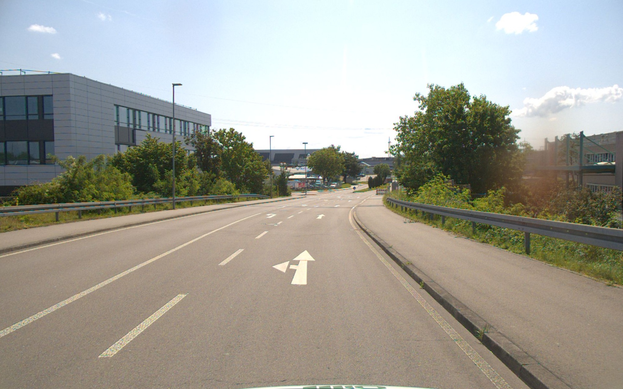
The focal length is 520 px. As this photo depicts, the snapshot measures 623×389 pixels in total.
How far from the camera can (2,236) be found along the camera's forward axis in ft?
49.7

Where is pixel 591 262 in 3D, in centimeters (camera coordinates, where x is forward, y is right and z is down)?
(891, 468, 115)

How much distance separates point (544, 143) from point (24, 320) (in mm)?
72829

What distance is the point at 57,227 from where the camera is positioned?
59.9 ft

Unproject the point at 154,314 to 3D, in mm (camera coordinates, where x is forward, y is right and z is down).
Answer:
(6292, -1949, 1412)

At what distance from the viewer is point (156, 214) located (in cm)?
2778

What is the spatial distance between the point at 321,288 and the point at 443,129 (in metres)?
26.9

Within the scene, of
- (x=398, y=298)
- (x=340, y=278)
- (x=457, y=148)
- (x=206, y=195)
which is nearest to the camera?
(x=398, y=298)

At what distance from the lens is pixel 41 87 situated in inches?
2061

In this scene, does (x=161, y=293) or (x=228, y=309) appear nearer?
(x=228, y=309)

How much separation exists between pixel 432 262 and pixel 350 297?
324 centimetres

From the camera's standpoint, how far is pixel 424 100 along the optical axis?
122 ft

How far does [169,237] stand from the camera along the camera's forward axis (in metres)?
16.1

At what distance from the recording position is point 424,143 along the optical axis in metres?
36.5

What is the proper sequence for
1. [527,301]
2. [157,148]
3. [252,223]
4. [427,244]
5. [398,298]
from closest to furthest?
[527,301], [398,298], [427,244], [252,223], [157,148]

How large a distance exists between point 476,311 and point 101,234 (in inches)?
536

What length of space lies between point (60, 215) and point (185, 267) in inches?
580

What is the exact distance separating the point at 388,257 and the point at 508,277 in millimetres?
3921

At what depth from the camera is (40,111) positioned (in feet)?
173

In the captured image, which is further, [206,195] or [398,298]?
[206,195]

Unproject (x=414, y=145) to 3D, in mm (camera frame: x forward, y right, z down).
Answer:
(40459, 7552, -3372)

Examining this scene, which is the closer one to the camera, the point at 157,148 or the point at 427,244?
the point at 427,244

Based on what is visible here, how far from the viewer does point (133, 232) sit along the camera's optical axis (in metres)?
17.7
